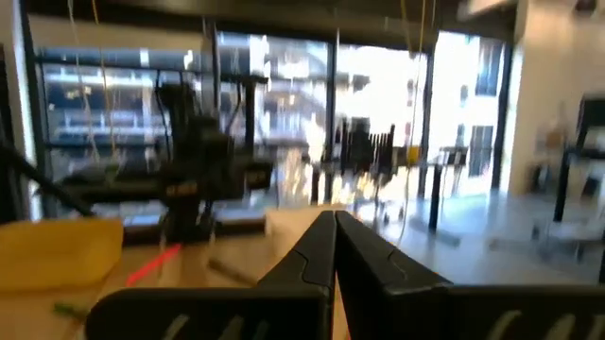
1. Say the depth of point (545,18). Report lengths in feet.
Point (545,18) sits about 14.2 ft away.
2. Which is further off, point (530,83) or point (177,266)?
Point (530,83), it's more distant.
3. point (363,198) vs point (339,272), which is further away
Point (363,198), by depth.
4. What is the depth value of point (134,45) in feet?
Looks like 10.3 ft.
5. Please tell me the depth of point (286,56) as seen from the camera. Report lengths in feet.
Maybe 12.0 ft.
6. what is distance between point (134,45) and point (363,198)
Report lengths in feet.
Somewhere around 9.9 ft.
